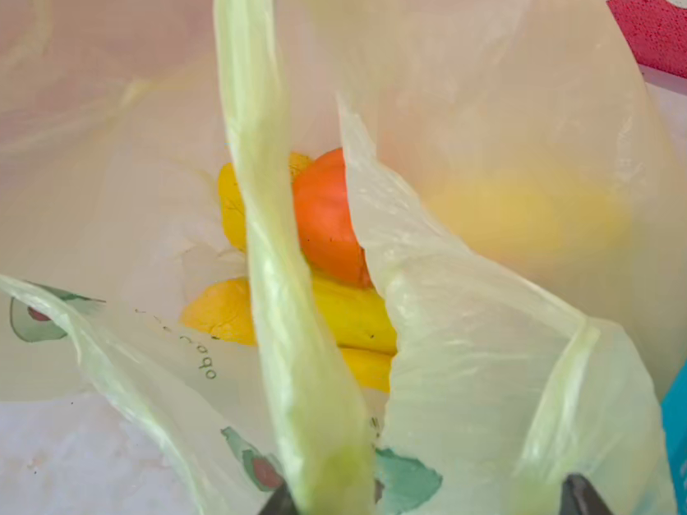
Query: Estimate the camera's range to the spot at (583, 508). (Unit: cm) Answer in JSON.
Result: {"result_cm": 8.2}
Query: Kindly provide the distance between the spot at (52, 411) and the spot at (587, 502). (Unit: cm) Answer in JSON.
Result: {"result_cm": 44.0}
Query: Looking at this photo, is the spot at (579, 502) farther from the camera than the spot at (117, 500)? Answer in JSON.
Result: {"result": false}
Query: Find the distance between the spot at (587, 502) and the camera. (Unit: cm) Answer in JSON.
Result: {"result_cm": 8.3}
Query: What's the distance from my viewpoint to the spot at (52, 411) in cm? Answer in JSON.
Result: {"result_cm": 44.7}
